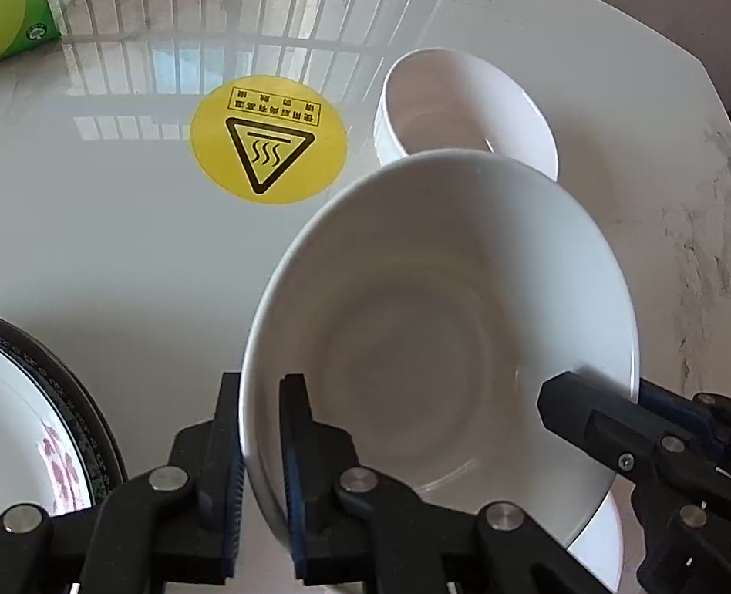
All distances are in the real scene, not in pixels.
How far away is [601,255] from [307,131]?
21.4cm

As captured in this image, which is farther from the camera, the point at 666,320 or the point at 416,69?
the point at 666,320

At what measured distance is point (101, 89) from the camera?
25.2 cm

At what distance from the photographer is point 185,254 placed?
243 mm

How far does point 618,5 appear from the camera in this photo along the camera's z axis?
1.15 metres

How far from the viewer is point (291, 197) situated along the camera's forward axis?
272mm

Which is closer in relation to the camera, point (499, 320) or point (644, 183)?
point (499, 320)

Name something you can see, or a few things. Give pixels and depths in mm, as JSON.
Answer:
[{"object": "marble table", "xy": [38, 220], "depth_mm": 218}, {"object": "yellow round warning sticker", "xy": [269, 143], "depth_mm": 278}, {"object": "wide white bowl", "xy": [439, 321], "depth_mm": 161}, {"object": "smaller white bowl", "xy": [461, 104], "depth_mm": 291}]

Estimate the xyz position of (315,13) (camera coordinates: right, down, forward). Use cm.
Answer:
(-3.0, -22.3, 32.5)

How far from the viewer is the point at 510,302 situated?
157 millimetres

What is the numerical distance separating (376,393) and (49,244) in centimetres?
19.7

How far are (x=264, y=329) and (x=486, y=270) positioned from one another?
0.09 metres

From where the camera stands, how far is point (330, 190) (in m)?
0.28

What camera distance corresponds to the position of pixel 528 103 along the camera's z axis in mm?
274

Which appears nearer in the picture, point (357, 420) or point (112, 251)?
point (357, 420)

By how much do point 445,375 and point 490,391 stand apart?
0.062 ft

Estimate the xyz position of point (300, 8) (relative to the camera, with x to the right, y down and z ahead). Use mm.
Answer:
(-42, -227, 322)

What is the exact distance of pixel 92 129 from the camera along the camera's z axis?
24.3 cm
